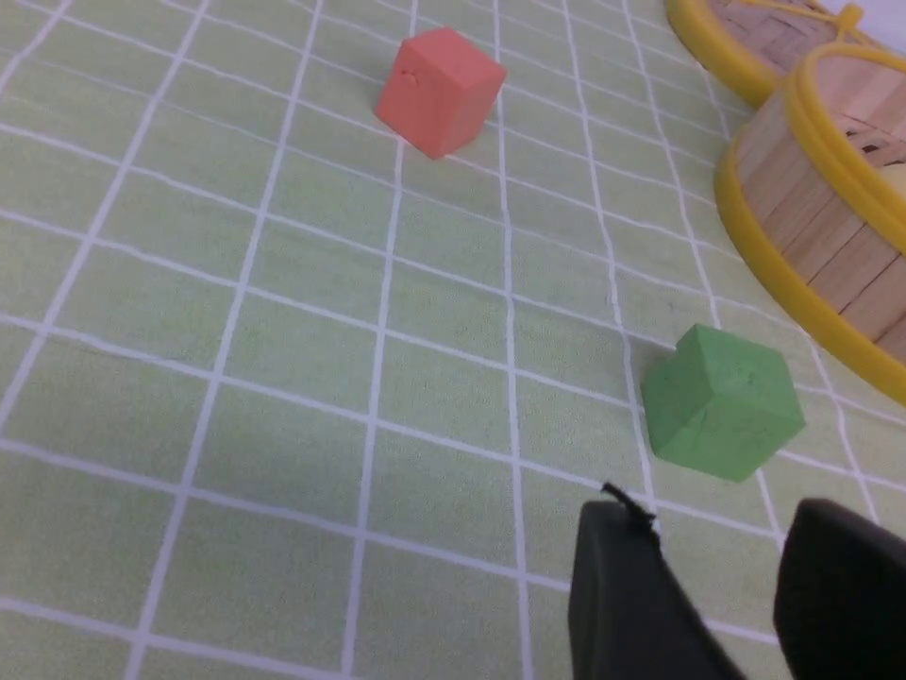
Exceeds 2.7 centimeters in width: the green cube? Return a boolean.
True
